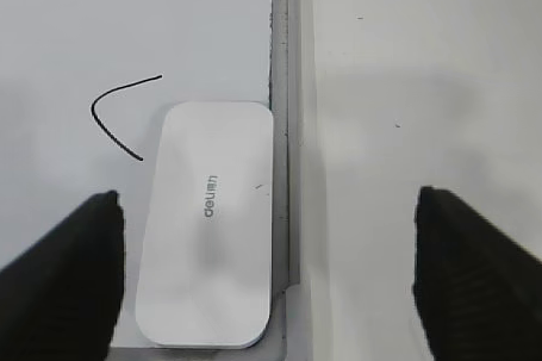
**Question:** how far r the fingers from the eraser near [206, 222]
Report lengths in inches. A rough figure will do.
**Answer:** 6 in.

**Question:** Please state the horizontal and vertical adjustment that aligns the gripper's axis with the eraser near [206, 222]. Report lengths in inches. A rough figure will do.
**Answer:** Left by 1 in, then down by 4 in.

